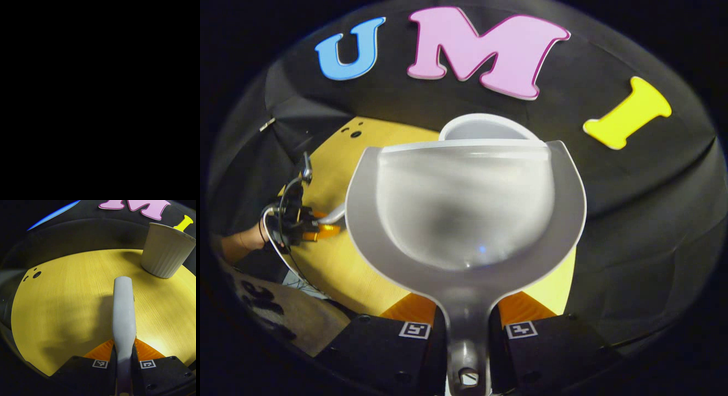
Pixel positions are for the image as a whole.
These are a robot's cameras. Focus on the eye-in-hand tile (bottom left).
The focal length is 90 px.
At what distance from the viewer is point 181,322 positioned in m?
0.130

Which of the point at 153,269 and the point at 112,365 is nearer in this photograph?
the point at 112,365

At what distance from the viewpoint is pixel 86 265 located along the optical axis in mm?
284

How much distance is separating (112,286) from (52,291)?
0.170 meters

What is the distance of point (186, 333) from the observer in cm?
10.9

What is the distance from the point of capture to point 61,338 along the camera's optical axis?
6.13 inches

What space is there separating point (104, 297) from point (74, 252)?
291 millimetres

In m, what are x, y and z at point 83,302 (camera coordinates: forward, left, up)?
(0.201, 0.035, -0.011)

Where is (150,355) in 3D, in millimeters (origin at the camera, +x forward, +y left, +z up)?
(63, -52, -75)

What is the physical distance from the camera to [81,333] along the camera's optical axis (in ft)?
0.520

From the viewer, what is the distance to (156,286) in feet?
0.660

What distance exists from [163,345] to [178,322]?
8.0 cm

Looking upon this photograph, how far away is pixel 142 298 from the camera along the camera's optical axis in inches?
7.27

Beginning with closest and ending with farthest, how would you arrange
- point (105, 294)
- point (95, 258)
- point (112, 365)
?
point (112, 365)
point (105, 294)
point (95, 258)

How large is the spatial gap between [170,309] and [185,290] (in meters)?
0.130

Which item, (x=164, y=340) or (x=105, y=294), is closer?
(x=164, y=340)

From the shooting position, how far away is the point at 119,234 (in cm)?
27.8

